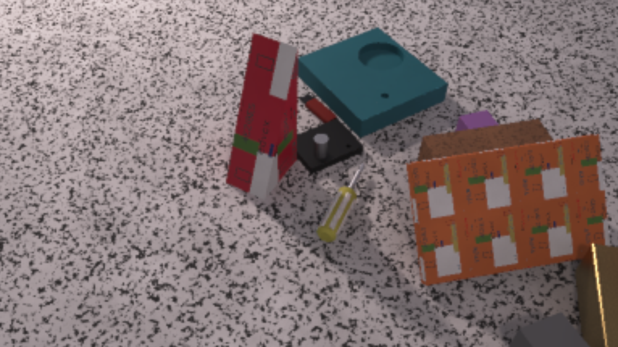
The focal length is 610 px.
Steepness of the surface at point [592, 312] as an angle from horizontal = 89 degrees
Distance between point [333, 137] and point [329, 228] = 13.2 centimetres
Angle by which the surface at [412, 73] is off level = 0 degrees
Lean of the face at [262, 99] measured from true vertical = 25 degrees
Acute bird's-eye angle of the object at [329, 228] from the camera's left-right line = 67 degrees
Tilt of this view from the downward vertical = 43 degrees
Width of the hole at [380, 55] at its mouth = 5.4 centimetres
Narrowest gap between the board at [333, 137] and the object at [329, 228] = 2.1 centimetres
